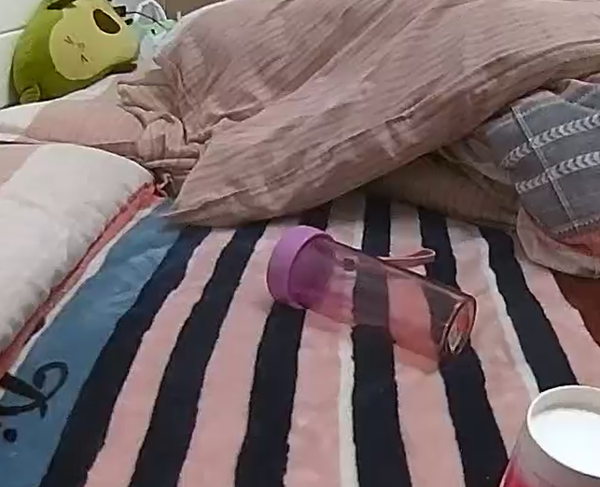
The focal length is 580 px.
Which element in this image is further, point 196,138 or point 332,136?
point 196,138

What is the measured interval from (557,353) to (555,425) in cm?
24.7

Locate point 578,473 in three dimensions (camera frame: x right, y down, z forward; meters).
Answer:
(0.091, 0.075, 0.162)

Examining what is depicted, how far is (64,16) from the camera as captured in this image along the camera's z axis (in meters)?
1.073

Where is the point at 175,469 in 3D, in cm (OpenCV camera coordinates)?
(-8.0, 13.1, 32.4)

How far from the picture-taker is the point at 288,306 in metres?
0.488

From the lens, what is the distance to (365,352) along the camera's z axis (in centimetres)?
42.7

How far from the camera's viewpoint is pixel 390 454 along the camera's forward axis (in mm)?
324

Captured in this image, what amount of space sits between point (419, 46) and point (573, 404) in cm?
55.4

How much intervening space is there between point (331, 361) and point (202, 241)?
0.853 feet

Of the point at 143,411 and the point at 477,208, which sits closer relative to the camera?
the point at 143,411

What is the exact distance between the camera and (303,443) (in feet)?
1.112

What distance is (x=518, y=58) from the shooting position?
58.8cm

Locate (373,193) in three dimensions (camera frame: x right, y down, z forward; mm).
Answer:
(95, -67, 757)

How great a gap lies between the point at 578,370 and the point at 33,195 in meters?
0.547

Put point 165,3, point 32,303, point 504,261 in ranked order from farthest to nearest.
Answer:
point 165,3, point 504,261, point 32,303

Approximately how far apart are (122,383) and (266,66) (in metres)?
0.530

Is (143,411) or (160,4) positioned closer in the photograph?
(143,411)

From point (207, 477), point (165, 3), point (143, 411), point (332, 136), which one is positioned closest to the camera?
point (207, 477)

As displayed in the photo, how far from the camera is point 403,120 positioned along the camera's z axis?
62.7 cm

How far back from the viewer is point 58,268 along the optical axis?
49.7 cm

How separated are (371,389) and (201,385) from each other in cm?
12.2

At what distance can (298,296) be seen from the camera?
47.8 cm
